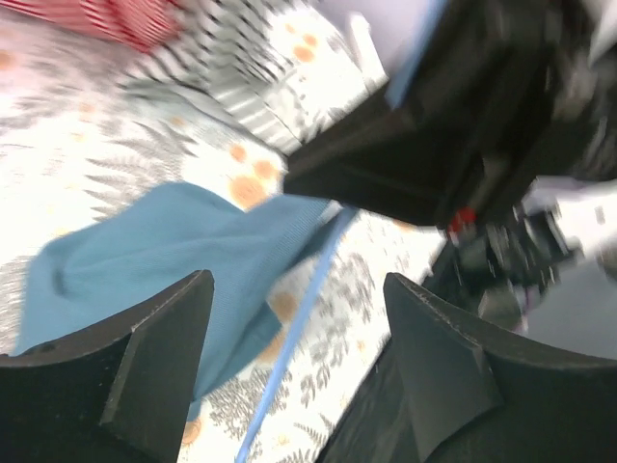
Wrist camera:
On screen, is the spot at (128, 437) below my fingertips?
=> yes
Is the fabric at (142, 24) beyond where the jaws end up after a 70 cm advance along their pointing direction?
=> no
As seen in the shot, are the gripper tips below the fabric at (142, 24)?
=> yes
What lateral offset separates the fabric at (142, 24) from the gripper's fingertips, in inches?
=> left: 6.5 in
